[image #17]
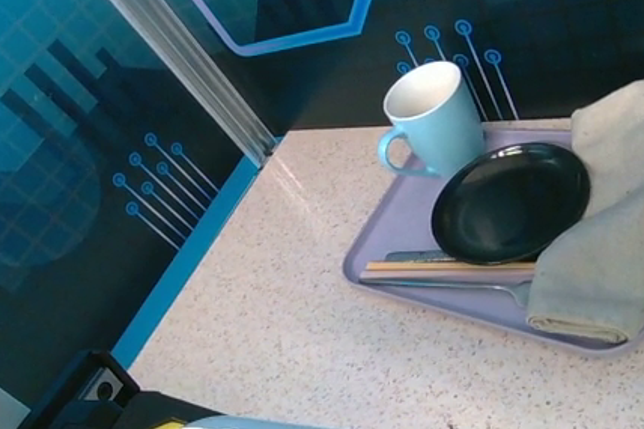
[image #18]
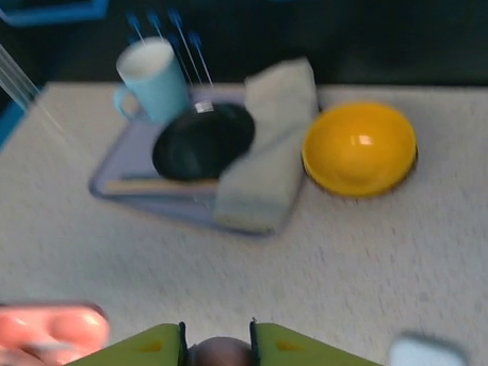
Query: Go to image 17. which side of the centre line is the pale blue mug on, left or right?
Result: right
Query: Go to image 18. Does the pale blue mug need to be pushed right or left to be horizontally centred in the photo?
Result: right
